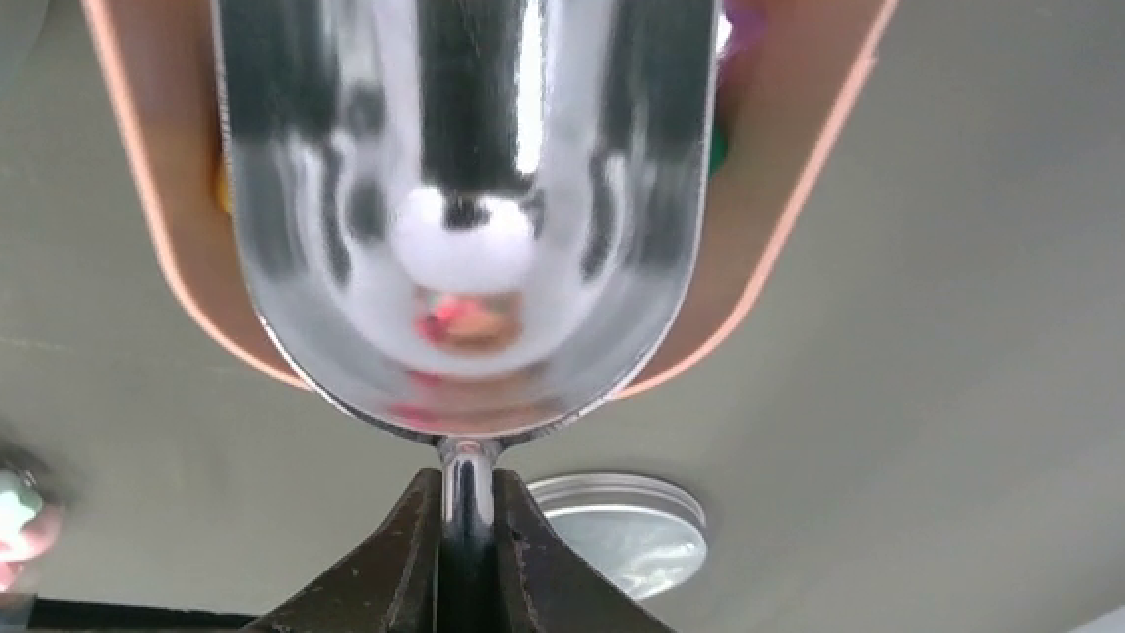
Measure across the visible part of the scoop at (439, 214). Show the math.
Actual size ~ 6.3 cm
Edge pixels: (235, 214), (701, 214)
Size in pixels = 701 - 235 = 466 px
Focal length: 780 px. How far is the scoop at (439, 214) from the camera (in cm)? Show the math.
Depth = focal length * actual size / size in pixels = 780 * 6.3 / 466 = 10.5 cm
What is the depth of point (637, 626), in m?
0.078
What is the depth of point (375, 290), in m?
0.108
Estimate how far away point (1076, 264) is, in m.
0.192
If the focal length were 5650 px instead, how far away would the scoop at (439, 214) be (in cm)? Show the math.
Depth = focal length * actual size / size in pixels = 5650 * 6.3 / 466 = 76.4 cm
